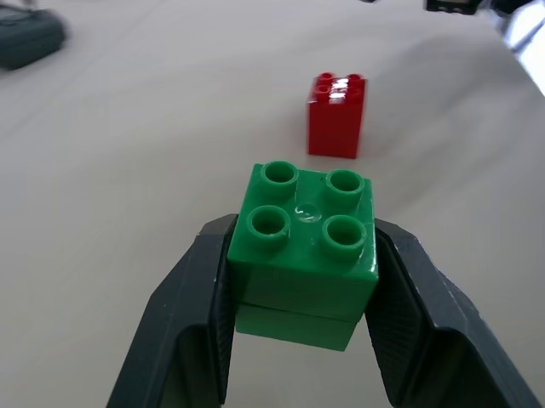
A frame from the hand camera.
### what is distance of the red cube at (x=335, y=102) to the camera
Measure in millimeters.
195 mm

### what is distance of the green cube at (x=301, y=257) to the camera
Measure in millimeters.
73 mm

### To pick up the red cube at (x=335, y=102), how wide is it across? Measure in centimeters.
3.1 cm

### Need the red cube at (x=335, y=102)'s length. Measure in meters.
0.049 m

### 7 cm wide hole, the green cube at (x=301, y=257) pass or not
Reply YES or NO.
YES

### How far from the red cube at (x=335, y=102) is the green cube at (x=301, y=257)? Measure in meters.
0.145 m

